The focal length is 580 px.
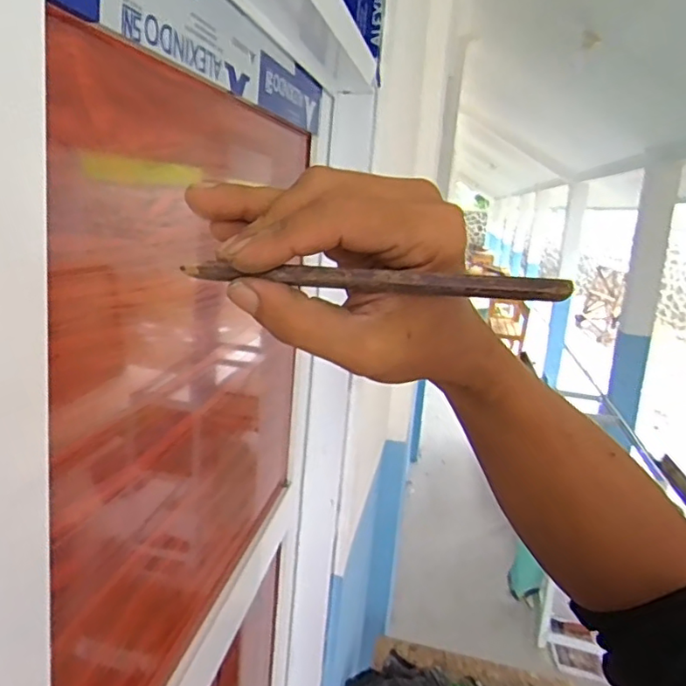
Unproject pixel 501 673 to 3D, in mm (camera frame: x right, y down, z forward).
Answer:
(439, 918, 1716)

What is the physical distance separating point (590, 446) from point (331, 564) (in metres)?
0.95

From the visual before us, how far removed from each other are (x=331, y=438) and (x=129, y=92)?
79.5cm

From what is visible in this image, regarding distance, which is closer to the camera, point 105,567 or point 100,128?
point 100,128

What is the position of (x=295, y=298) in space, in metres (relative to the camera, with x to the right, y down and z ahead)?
(-0.020, -0.019, 0.239)

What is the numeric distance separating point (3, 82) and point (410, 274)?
21.5cm

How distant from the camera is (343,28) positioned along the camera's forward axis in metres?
0.66

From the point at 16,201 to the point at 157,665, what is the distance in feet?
1.59

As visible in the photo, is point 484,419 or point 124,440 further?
point 124,440

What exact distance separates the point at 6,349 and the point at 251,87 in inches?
15.52

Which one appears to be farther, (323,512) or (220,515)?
(323,512)

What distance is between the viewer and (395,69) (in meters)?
1.65

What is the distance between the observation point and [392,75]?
5.460ft

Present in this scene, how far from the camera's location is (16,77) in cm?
26.8

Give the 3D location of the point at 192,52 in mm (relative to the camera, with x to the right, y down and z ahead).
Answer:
(-119, -230, 436)

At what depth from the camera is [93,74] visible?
0.34 m

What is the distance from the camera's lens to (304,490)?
1.08 metres

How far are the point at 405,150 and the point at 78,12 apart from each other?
145.5cm

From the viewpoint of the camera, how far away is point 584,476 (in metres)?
0.33

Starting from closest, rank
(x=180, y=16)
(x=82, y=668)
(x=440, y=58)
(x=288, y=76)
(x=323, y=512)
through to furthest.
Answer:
1. (x=180, y=16)
2. (x=82, y=668)
3. (x=288, y=76)
4. (x=323, y=512)
5. (x=440, y=58)

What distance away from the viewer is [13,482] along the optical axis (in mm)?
309

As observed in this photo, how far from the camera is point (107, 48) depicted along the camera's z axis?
33.9 centimetres

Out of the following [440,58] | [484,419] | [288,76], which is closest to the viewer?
[484,419]
